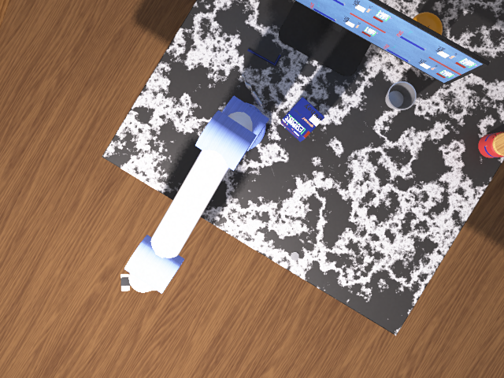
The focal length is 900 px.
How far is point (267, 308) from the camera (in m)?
3.03
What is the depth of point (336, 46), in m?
2.29
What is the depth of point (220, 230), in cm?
302.7
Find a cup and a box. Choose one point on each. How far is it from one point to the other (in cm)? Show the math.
Cup: pixel (401, 96), depth ≈ 229.7 cm
Box: pixel (302, 120), depth ≈ 208.5 cm
Difference across the image ≈ 27.4 cm
Depth difference = 229.7 - 208.5 = 21.2 cm
Straight-line distance = √(difference across the image² + depth difference²) = √(27.4² + 21.2²) = 34.6 cm
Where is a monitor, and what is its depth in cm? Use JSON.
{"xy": [376, 30], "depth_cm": 199.7}
